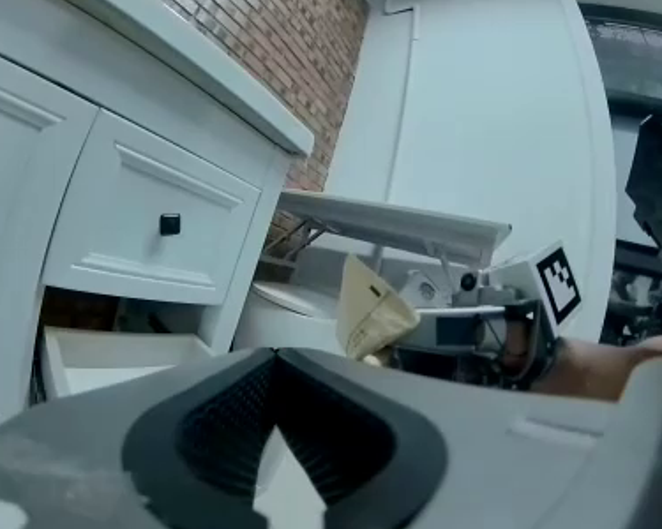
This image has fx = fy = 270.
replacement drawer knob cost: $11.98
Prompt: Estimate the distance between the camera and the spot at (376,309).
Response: 0.184 m

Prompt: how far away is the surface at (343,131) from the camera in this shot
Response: 1.354 m

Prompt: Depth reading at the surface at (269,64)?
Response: 0.848 m

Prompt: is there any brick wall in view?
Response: Yes, there's a patch of brick wall near the top.

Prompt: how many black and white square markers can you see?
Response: There is one black and white marker, on the right.

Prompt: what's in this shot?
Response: A wrist-camera view of white cabinets with an open drawer, a brick wall behind, and a person's arm by a second device with a black and white marker and a pale yellow piece at its tip.

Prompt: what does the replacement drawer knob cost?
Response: $11.98

